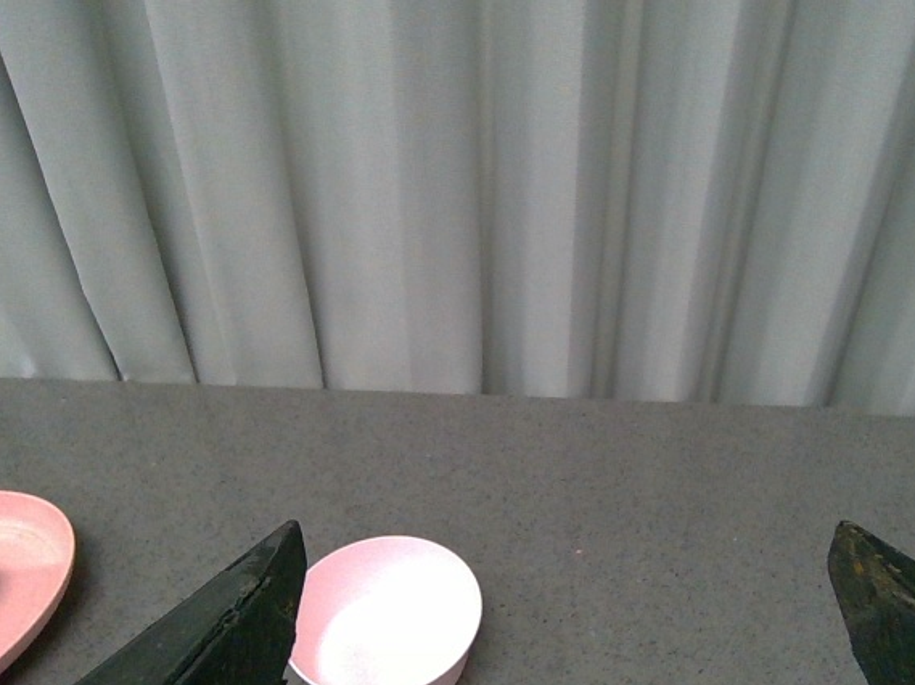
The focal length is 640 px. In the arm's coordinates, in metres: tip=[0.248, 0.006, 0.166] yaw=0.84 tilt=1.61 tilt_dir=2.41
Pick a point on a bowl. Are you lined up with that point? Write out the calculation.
Bowl: at (389, 611)
Going straight down, the gripper lands: below the picture
Error right in the picture ~ -0.091 m
Error up in the picture ~ 0.244 m
Picture right, in the arm's axes = (cos(yaw), sin(yaw)) = (cos(0.84), sin(0.84)) = (0.667, 0.745)
Picture up, in the arm's axes = (-sin(yaw), cos(yaw)) = (-0.745, 0.667)
Move = error right * picture right + error up * picture up = -0.091 * (0.667, 0.745) + 0.244 * (-0.745, 0.667) = (-0.242, 0.095) m
New position = tip + move = (0.248, 0.006) + (-0.242, 0.095) = (0.006, 0.101) m
Distance to move = sqrt((-0.242)**2 + 0.095**2) = 0.260 m
Lined up (within 0.02 m)? 0.260 >= 0.02, so no
